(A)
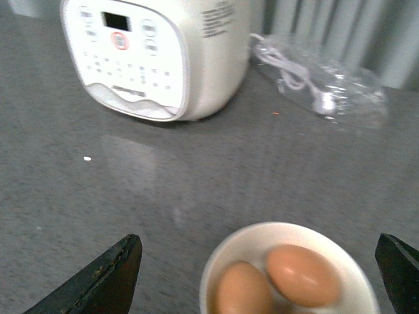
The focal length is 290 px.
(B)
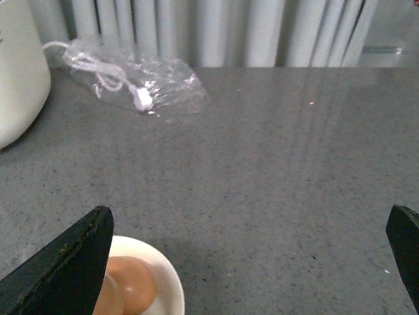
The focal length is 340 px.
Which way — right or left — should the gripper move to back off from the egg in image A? Left.
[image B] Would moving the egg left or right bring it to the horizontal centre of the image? Right.
